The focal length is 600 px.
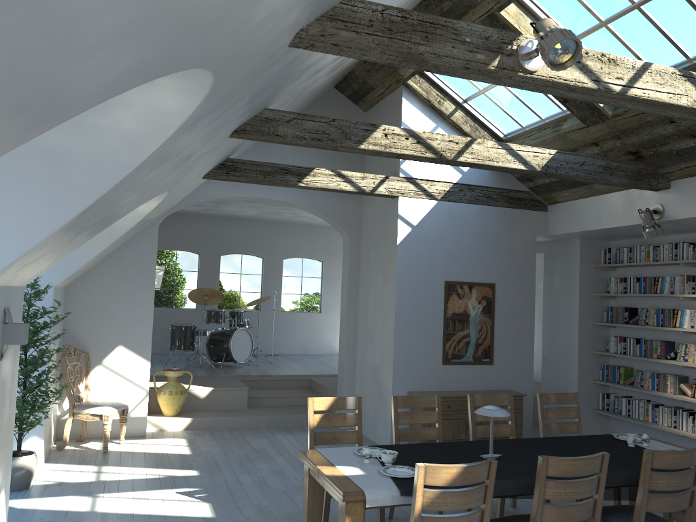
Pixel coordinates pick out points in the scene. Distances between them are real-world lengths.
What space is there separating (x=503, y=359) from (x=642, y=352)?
1723 mm

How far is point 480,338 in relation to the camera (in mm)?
7704

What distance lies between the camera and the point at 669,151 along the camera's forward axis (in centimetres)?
591

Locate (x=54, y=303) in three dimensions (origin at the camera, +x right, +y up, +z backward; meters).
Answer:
(-3.00, -0.43, -6.16)

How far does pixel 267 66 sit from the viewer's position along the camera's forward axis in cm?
321

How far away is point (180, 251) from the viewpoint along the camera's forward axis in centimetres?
1282

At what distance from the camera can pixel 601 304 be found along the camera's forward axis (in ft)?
27.5

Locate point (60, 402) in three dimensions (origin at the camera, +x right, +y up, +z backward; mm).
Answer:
(-3423, -1681, -7184)

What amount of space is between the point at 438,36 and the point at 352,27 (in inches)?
19.1

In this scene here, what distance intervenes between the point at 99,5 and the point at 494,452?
4038 millimetres

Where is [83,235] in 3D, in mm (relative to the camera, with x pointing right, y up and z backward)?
(-1820, 176, -4154)

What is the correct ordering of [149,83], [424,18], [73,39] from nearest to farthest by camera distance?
[73,39] < [149,83] < [424,18]

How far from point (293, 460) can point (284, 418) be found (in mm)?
1699

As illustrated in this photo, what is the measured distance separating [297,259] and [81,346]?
22.3ft

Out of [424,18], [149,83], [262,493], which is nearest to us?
[149,83]

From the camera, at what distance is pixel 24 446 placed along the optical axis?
600 centimetres

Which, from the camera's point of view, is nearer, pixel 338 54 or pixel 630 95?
pixel 338 54

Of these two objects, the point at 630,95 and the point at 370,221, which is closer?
the point at 630,95

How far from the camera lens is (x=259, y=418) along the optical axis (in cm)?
824

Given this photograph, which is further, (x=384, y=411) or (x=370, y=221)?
(x=370, y=221)

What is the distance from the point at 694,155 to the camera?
5.79 metres

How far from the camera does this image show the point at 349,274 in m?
8.49

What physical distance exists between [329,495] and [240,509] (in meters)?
1.15
